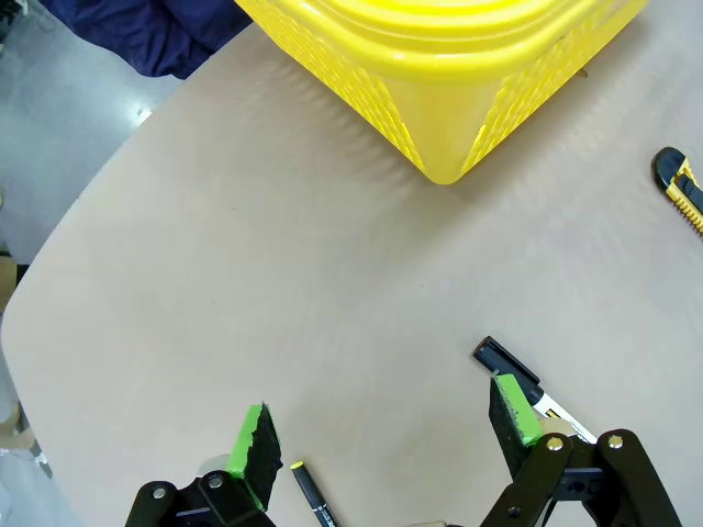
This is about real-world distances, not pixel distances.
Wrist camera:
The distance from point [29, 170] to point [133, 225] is 84.1 inches.
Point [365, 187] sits 10.3 inches from the camera.
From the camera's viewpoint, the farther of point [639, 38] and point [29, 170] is point [29, 170].
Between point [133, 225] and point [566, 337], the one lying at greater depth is point [133, 225].
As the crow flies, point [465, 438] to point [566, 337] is 3.6 inches.
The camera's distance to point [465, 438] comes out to 9.2 inches.
